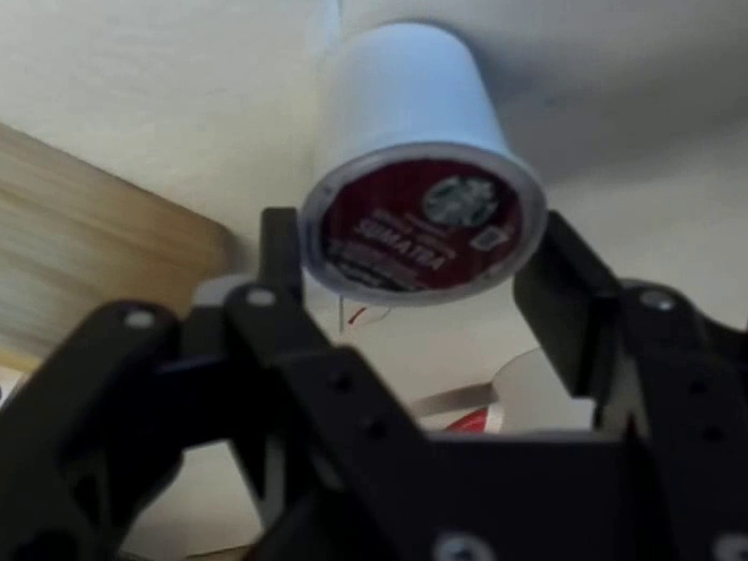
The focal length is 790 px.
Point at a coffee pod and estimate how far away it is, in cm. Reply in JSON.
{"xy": [420, 159], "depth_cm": 14.0}
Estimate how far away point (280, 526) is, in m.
0.083
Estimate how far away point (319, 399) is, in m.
0.092
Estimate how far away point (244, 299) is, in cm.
12.4
